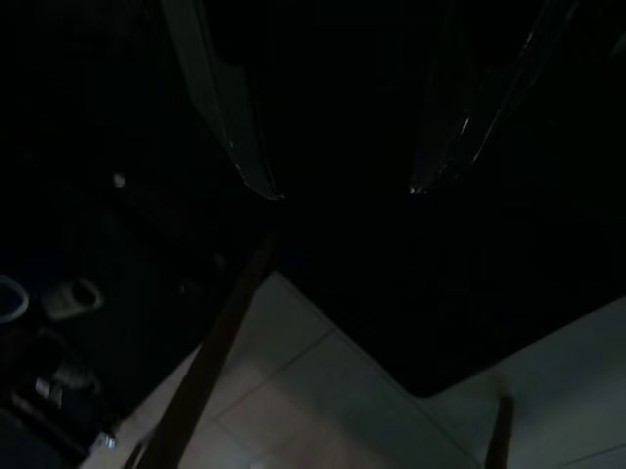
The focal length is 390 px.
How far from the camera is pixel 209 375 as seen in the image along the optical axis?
0.542 meters

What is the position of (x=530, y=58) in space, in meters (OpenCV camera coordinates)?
(0.035, -0.030, 0.064)

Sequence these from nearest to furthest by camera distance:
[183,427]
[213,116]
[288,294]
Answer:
[213,116] < [183,427] < [288,294]

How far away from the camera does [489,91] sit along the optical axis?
0.225ft

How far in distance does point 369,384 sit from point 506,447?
30.2 centimetres

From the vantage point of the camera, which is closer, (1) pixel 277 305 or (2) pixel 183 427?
(2) pixel 183 427

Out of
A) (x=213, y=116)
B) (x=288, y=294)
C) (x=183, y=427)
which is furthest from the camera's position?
(x=288, y=294)

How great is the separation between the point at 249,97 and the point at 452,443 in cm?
104.4

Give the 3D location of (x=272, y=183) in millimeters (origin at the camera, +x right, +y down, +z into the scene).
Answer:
(-10, -14, 94)

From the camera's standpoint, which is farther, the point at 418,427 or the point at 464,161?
the point at 418,427

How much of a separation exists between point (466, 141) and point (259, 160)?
0.043m

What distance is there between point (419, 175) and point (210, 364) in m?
0.516

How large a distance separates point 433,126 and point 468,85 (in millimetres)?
18

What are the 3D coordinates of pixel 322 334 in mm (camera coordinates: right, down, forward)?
(18, 209, 905)

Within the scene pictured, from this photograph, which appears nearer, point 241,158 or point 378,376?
point 241,158

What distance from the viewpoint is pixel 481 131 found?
0.254ft

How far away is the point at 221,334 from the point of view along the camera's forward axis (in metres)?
0.595

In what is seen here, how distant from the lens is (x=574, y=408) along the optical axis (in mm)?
815

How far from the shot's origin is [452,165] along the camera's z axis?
89mm

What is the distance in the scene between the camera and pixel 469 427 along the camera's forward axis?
893 millimetres

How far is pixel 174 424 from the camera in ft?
1.539

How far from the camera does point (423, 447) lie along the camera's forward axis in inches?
37.66
